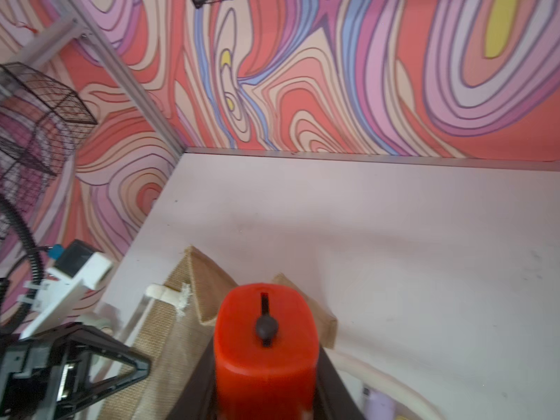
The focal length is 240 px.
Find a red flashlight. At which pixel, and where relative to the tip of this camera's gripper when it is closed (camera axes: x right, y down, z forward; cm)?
(265, 349), offset (0.1, -1.1, -2.3)

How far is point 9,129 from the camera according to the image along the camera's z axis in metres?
0.432

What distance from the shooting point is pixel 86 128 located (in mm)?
552

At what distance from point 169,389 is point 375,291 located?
33.5cm

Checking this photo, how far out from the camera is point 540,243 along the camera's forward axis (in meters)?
0.398

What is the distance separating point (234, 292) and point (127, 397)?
256mm

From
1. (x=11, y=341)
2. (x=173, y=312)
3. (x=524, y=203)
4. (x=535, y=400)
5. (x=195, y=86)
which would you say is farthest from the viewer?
(x=195, y=86)

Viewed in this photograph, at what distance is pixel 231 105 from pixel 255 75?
11.1 cm

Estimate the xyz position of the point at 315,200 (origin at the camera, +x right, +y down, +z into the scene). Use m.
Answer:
(0.079, -0.021, 0.545)

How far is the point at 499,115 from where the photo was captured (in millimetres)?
414

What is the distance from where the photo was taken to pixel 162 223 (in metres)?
0.627

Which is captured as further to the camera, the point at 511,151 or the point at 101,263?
the point at 511,151

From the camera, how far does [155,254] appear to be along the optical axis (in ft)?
1.899

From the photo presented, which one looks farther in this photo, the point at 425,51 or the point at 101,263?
the point at 425,51

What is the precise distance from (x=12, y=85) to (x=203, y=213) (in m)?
0.441

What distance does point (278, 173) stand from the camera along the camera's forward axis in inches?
24.21

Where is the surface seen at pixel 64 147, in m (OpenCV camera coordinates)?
(-0.503, -0.136, 0.515)

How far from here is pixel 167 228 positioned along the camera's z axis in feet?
2.022
